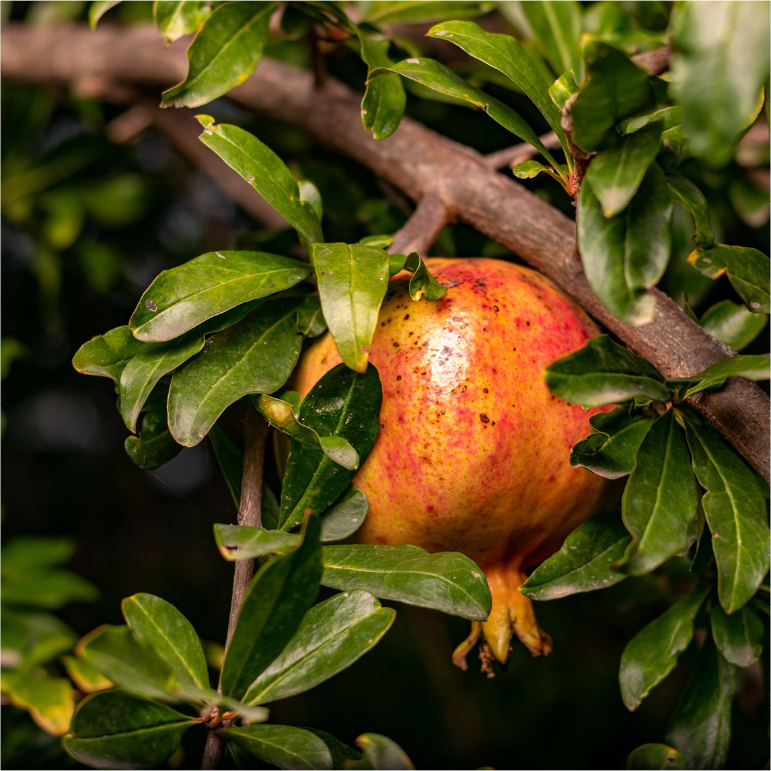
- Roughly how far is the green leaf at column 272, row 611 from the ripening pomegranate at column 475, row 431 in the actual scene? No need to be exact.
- 68 mm
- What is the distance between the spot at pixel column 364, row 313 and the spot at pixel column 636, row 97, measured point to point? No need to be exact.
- 81 mm
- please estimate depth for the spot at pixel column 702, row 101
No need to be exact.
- 226 mm
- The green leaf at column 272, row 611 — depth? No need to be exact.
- 265 mm
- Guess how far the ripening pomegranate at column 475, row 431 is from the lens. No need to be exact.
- 288 mm
